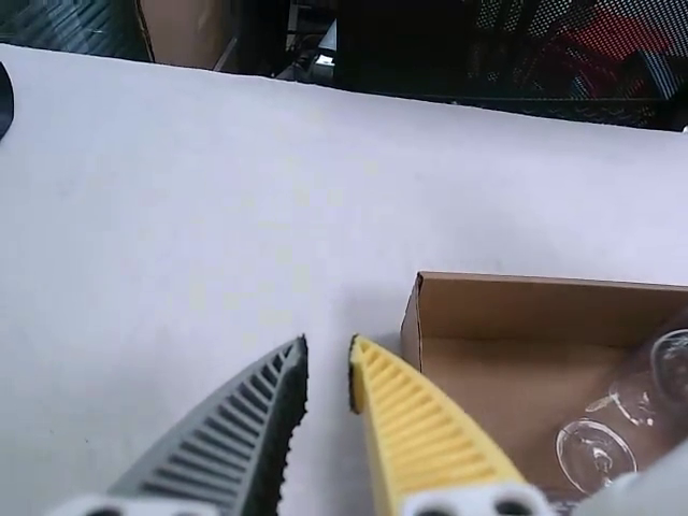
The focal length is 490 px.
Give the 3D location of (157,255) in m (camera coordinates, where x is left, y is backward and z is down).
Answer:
(0.113, -0.305, 0.000)

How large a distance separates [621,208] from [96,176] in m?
0.392

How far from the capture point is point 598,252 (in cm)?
35.5

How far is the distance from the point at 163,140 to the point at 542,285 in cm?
28.3

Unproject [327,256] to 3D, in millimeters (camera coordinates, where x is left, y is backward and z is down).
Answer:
(7, -322, 0)

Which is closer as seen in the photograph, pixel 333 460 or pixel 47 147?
pixel 333 460

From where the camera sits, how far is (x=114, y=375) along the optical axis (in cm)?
25.7

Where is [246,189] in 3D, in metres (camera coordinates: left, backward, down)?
(0.065, -0.347, -0.047)

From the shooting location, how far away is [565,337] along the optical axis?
0.920 feet

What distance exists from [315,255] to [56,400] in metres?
0.165

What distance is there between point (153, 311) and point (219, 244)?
60 mm

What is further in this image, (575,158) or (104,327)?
(575,158)

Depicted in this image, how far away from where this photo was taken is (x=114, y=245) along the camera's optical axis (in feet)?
1.003

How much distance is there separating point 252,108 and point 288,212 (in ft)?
0.375

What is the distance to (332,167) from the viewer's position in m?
0.371

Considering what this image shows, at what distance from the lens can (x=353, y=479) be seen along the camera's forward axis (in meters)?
0.241

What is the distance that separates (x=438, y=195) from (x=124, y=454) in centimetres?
26.4

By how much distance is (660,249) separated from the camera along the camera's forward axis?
361mm

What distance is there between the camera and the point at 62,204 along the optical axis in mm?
318

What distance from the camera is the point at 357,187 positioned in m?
0.362

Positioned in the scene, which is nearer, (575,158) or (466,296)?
(466,296)
